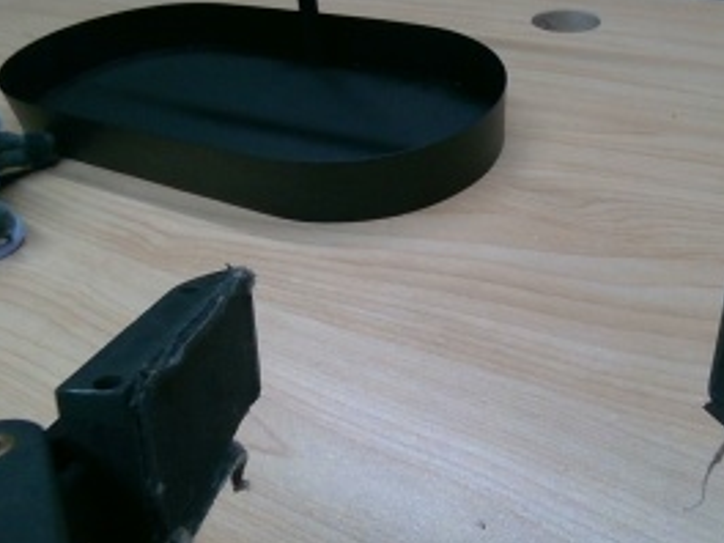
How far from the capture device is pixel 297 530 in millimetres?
157

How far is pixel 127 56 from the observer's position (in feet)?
1.419

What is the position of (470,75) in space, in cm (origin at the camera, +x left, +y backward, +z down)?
(-6.1, -32.8, -10.9)

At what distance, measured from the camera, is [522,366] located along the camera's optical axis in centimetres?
18.8

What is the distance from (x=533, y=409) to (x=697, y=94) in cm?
24.1

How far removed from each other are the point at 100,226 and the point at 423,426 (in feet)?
0.592

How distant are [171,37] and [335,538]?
1.257 ft

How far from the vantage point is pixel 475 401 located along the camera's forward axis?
0.592 feet

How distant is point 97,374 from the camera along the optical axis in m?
0.071

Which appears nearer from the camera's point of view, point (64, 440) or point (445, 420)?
point (64, 440)

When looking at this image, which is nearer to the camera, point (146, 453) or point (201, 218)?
point (146, 453)

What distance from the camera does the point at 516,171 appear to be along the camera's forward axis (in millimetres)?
275

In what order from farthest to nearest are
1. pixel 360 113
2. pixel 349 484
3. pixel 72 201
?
pixel 360 113, pixel 72 201, pixel 349 484

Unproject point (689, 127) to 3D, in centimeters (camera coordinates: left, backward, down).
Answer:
(-16.8, -28.8, -7.4)

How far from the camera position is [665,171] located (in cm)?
26.2

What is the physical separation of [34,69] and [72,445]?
15.04 inches

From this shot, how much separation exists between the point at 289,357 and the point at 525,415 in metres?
0.080

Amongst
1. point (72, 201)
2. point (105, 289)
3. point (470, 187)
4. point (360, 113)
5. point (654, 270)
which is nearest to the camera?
point (654, 270)

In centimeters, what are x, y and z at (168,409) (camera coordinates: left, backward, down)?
(2.2, -7.3, 1.6)

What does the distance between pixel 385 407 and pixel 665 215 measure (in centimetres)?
14.7

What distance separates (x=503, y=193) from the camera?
10.37 inches

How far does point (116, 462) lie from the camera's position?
69 millimetres

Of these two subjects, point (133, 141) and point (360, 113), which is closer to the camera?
point (133, 141)
